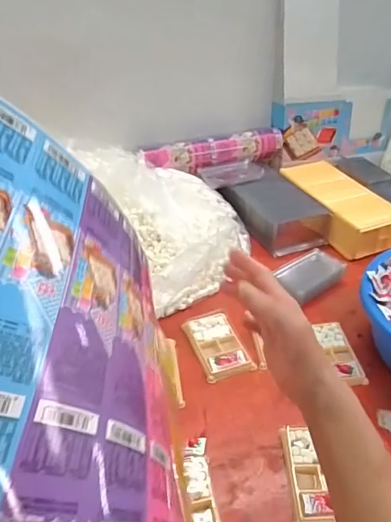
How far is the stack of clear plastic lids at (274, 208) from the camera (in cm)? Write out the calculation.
Endpoints: (219, 190), (325, 243)
True size ≈ 27.2 cm
Size in pixels = √((325 − 219)² + (243 − 190)²) = 119 px
Focal length ≈ 440 px
Depth = focal length × true size / size in pixels = 440 × 27.2 / 119 = 100.6 cm
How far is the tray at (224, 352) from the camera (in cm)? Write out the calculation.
Endpoints: (204, 314), (233, 375)
True size ≈ 11.1 cm
Size in pixels = √((233 − 204)² + (375 − 314)²) = 68 px
Depth = focal length × true size / size in pixels = 440 × 11.1 / 68 = 71.8 cm
